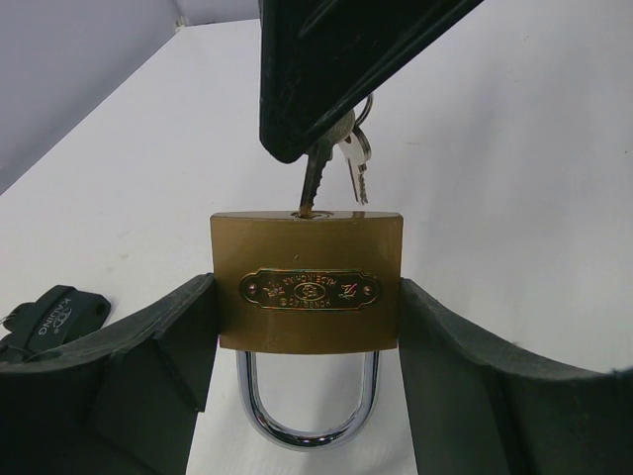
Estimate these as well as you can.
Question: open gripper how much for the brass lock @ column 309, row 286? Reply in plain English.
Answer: I'd say 6.4 centimetres.

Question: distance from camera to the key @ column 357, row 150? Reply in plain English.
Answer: Roughly 14.4 centimetres from the viewpoint.

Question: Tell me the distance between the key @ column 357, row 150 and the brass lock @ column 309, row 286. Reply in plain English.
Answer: About 5.3 centimetres apart.

